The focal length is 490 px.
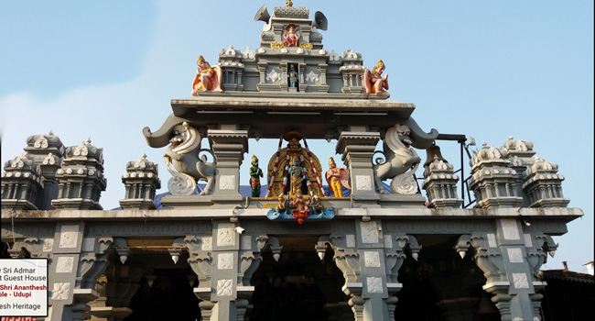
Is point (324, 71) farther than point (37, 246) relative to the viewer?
Yes

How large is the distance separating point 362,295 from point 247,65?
8.95 m

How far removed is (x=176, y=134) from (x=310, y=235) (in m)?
5.65

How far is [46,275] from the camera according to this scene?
13.5 m

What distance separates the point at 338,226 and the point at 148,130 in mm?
6973

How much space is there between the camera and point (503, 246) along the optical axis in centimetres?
1550

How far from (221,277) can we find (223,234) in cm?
127

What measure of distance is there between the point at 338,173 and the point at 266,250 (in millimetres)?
3482

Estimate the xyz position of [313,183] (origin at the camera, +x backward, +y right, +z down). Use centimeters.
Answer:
(-1666, 54, 79)

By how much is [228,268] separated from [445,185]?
24.6ft

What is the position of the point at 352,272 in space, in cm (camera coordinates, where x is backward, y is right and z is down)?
(-1469, 165, 334)

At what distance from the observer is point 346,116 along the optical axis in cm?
1662

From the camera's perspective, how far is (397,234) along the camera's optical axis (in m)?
15.4

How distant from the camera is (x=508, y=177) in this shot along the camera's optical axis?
643 inches

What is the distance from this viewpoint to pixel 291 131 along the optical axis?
17.3 metres

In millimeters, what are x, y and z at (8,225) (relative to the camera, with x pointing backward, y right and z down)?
(-14625, -8556, 1912)

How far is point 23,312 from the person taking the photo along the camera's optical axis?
12.9 metres

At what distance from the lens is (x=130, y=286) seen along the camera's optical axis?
1791cm

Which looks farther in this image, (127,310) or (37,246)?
(127,310)

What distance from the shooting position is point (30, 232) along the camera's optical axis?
577 inches
